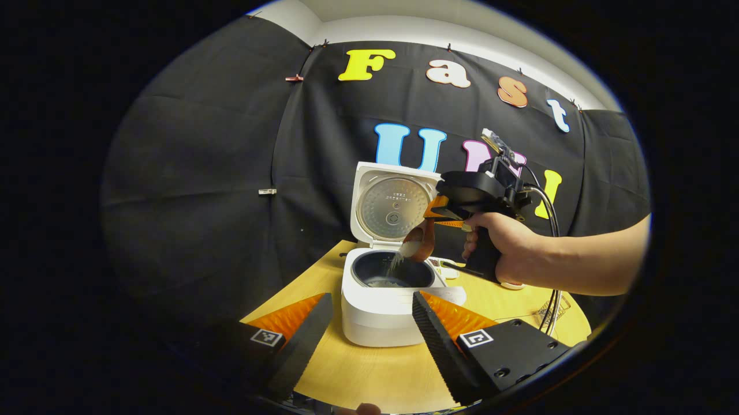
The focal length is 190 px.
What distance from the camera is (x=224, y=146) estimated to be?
0.525m

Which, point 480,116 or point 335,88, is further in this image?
point 335,88

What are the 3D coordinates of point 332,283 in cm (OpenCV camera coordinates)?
(-11.6, 26.0, 53.2)

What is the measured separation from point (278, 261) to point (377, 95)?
1159mm

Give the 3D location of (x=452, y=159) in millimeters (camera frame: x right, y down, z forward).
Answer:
(382, -267, 757)

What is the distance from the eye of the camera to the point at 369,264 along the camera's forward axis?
1.616ft

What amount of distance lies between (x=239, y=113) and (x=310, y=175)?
0.500 meters

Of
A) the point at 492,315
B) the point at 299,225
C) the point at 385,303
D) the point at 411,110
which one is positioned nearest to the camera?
the point at 385,303

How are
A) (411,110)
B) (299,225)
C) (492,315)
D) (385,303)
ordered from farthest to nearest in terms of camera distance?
(299,225) → (411,110) → (492,315) → (385,303)

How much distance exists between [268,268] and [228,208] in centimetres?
46.8

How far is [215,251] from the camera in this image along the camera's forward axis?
0.563 metres

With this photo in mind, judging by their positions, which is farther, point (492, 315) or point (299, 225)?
point (299, 225)

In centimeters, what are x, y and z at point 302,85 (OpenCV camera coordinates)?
(-36.7, -78.3, 73.7)

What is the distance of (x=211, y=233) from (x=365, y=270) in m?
0.641

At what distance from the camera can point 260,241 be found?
83.1 cm

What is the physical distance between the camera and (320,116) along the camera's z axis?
0.779m

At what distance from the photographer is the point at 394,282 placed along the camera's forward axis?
512 mm

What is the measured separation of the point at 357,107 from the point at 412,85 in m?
0.310

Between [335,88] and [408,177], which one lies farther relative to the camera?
[335,88]

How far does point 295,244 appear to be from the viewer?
94.1 centimetres

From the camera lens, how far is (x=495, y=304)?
441 mm

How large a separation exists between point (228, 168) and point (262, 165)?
0.652ft

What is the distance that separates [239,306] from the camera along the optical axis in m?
0.674
